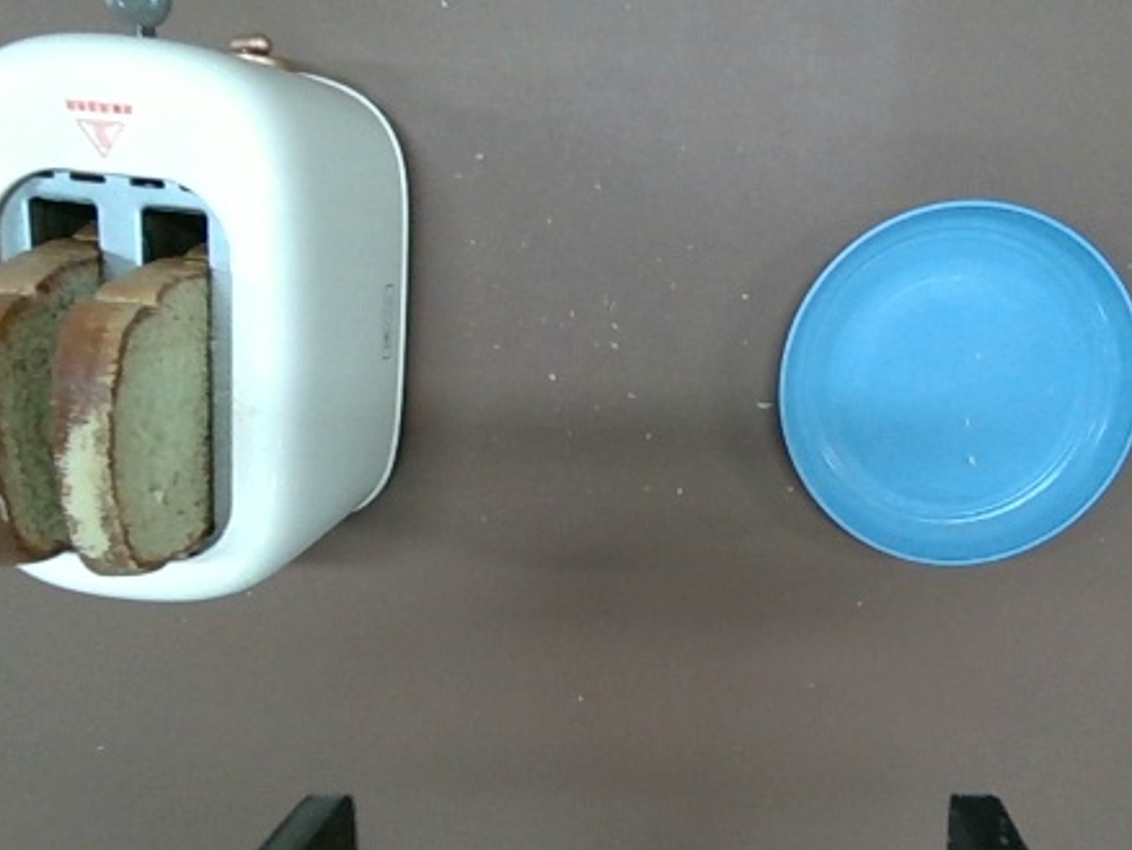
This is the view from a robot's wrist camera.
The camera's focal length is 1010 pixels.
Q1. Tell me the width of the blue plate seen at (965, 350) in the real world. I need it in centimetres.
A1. 19.8 centimetres.

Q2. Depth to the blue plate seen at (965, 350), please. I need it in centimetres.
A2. 54.8 centimetres.

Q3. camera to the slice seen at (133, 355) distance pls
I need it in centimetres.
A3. 33.0 centimetres.

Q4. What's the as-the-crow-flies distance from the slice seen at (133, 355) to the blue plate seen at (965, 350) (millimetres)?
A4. 396 millimetres.

